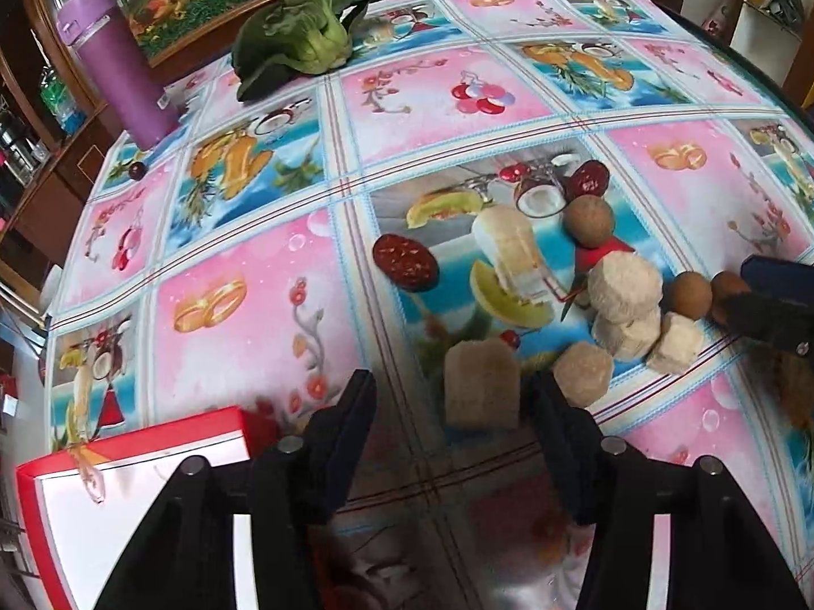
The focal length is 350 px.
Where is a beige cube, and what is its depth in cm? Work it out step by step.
Pixel: (480, 384)
Opposite edges: (483, 340), (483, 429)
Apparent span = 429 − 340 = 89 px
True span ≈ 2.9 cm
Distance = focal length × true span / apparent span = 350 × 2.9 / 89 = 11.4 cm
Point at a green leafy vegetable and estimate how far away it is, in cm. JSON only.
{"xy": [302, 36], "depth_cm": 20.3}
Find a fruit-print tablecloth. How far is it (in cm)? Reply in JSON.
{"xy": [237, 280], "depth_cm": 15.4}
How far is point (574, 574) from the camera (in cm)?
8.8
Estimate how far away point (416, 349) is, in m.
0.13
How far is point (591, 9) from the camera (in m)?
0.30
